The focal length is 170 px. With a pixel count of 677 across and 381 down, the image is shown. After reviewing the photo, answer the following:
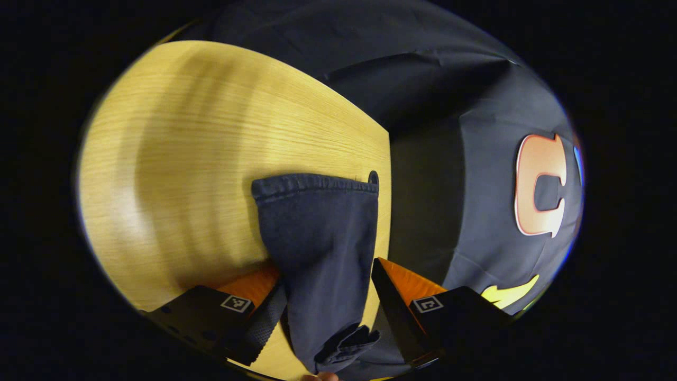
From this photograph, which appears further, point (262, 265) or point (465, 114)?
point (465, 114)

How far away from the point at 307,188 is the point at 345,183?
6.1 centimetres

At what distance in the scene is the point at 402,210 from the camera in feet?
1.275

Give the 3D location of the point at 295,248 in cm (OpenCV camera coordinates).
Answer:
(-3.6, 5.4, 13.6)

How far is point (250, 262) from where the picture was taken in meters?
0.114

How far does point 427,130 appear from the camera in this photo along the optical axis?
32.5 centimetres

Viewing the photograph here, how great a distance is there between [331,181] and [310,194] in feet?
0.113

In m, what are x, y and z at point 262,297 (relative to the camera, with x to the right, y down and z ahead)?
(-0.044, 0.069, 0.074)

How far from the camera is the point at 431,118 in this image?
314mm

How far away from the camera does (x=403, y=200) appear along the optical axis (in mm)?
385

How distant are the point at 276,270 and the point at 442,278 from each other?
417 millimetres

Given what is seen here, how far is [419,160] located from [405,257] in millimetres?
278

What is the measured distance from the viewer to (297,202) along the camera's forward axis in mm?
141

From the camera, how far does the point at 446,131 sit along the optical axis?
0.973 feet

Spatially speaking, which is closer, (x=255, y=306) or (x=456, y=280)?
(x=255, y=306)

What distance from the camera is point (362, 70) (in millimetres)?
321

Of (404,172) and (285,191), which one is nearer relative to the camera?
(285,191)
